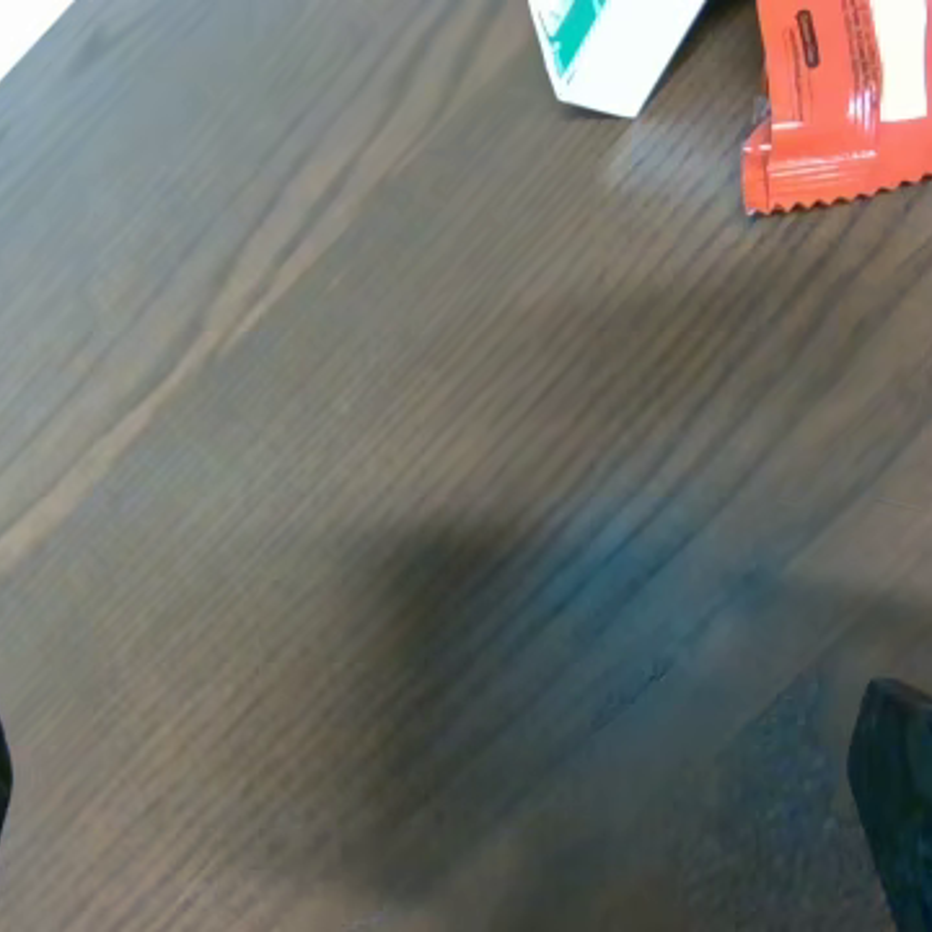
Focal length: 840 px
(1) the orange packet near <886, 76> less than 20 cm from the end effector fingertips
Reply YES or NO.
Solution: YES.
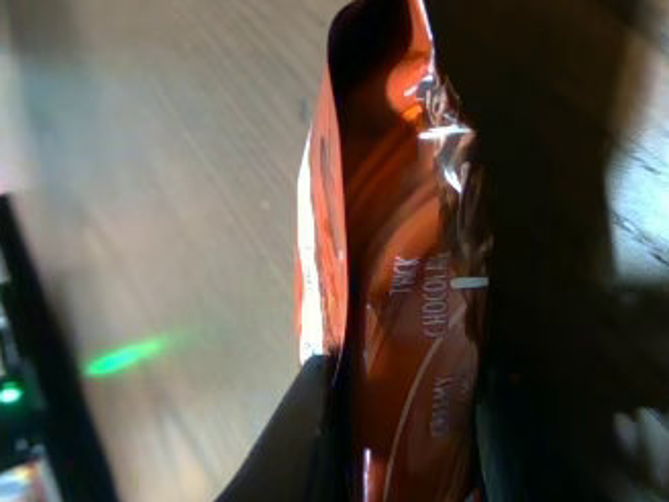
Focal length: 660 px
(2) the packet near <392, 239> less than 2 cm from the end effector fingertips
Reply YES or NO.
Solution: NO.
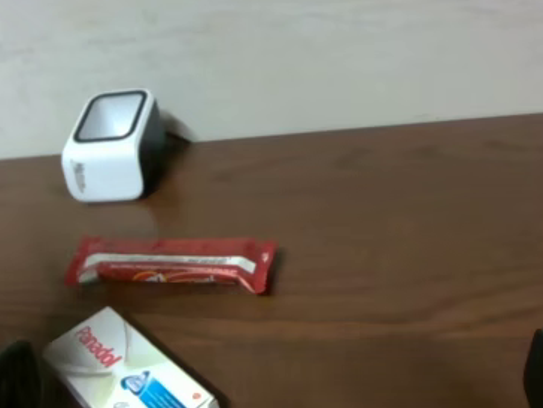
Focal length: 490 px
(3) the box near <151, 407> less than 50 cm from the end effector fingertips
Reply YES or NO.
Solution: YES.
